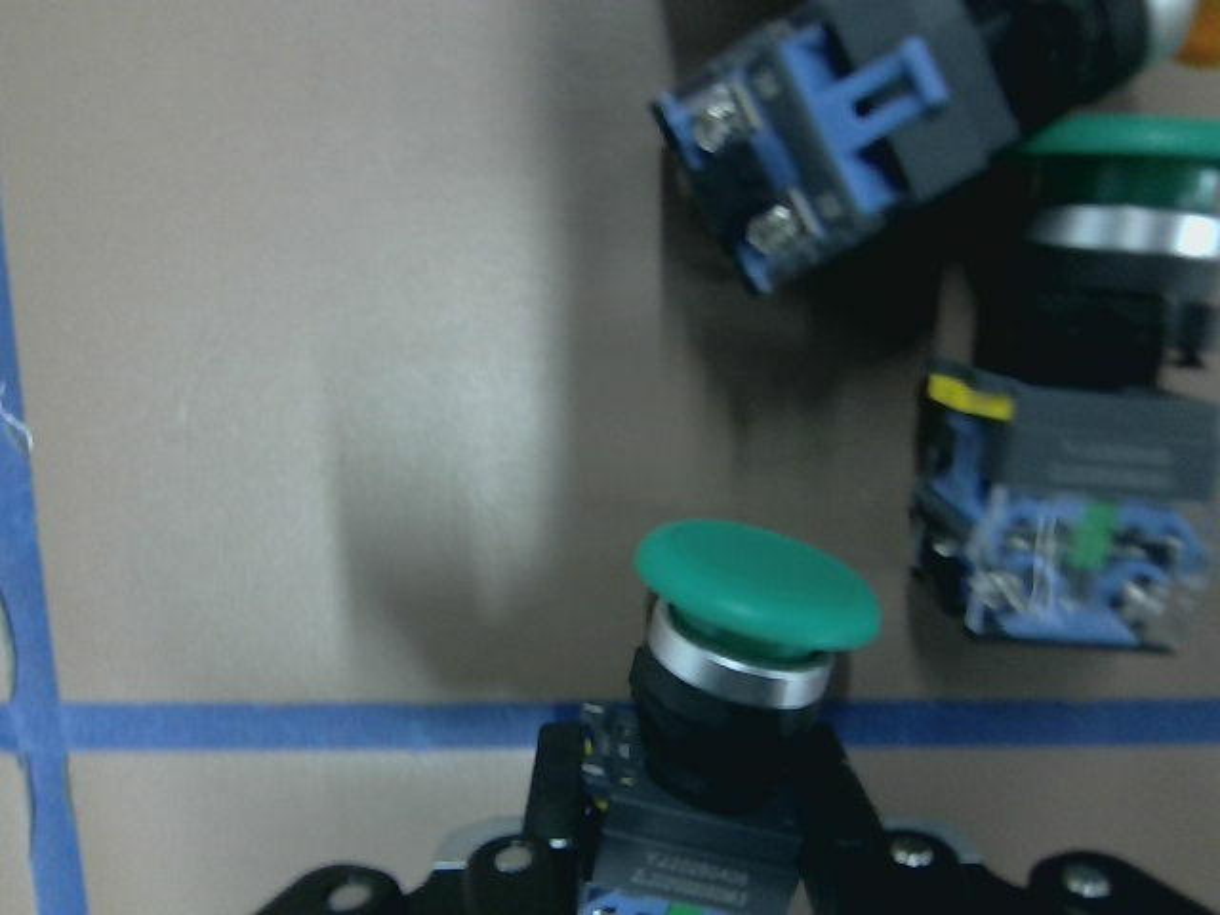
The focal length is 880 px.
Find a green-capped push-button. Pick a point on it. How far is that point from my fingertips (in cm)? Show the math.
Where the fingertips would meet: pixel (683, 777), depth ≈ 16.0 cm
Green-capped push-button: pixel (759, 591), depth ≈ 13.1 cm
Ahead = object depth - fingertip depth = 13.1 - 16.0 = -2.9 cm
Right of the fingertips ≈ 0.9 cm
Down from the fingertips ≈ -3.8 cm
Straight-line distance = √(ahead² + right² + down²) = √((-2.9)² + 0.9² + (-3.8)²) = 4.9 cm
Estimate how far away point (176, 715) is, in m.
0.178
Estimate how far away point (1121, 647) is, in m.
0.147
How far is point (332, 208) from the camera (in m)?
0.162
